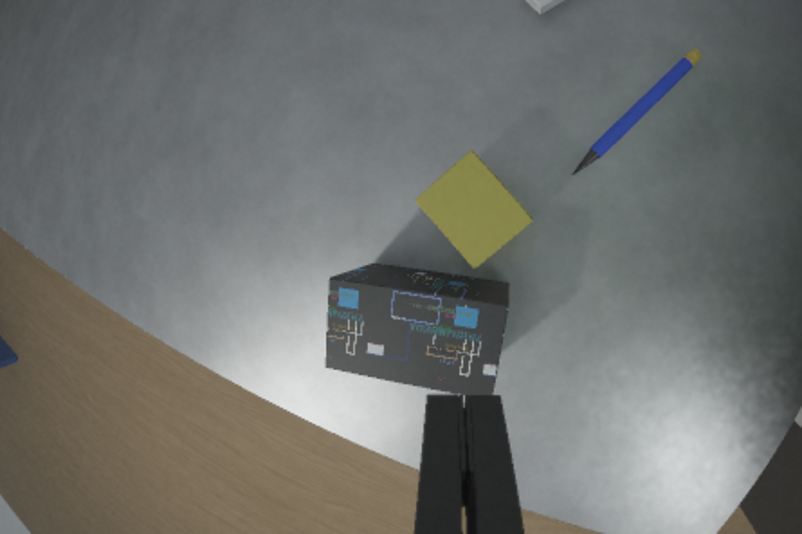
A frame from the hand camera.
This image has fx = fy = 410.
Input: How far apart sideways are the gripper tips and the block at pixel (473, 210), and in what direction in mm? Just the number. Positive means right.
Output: 13
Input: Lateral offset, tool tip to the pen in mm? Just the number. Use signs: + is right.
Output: 130
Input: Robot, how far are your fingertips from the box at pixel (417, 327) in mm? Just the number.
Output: 111
